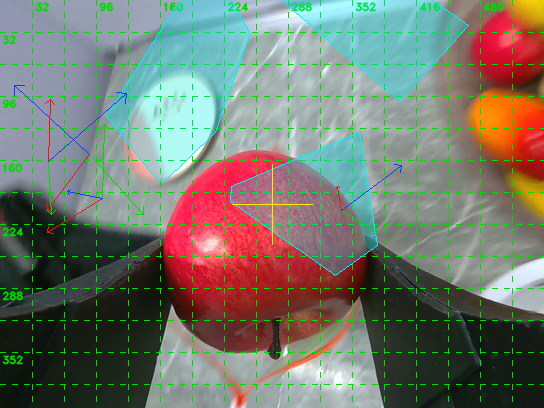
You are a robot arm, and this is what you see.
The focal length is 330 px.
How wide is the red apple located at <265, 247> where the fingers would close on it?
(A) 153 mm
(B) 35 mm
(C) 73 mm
C
